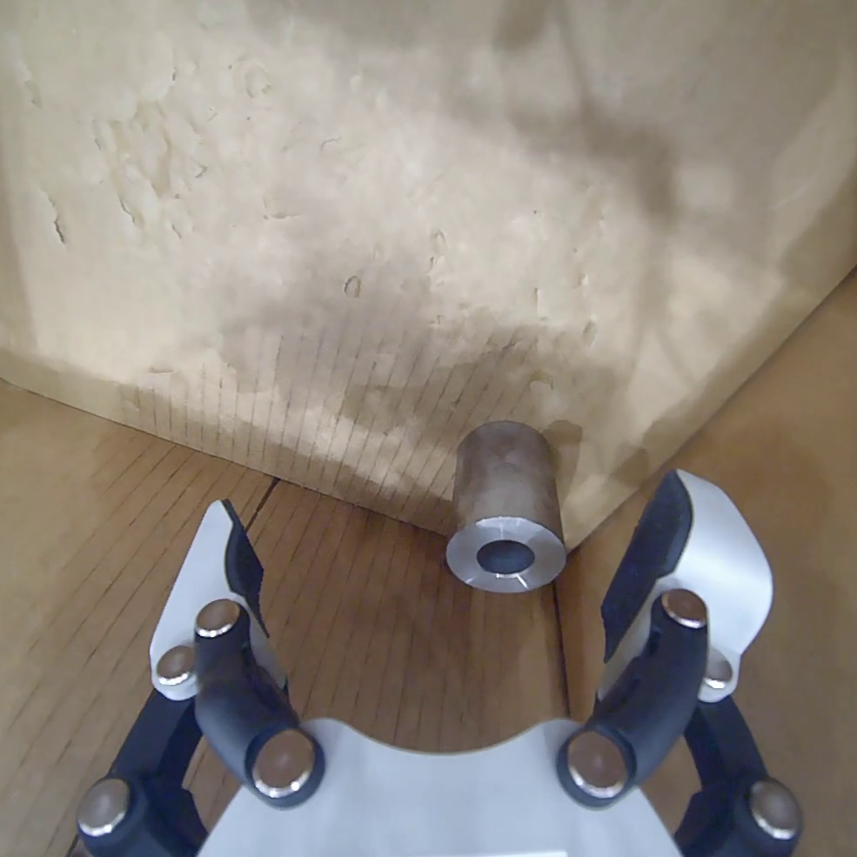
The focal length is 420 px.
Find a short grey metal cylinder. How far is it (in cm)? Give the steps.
Pixel: (505, 545)
Endpoints: (506, 421), (506, 592)
Size in the image = 592 − 421 = 171 px
Physical size ≈ 6.1 cm
Distance from the camera = focal length × physical size ÷ size in the image = 420 × 6.1 ÷ 171 = 15.0 cm
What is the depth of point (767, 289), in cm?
12.1
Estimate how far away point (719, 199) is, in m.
0.108
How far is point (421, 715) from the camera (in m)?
0.147
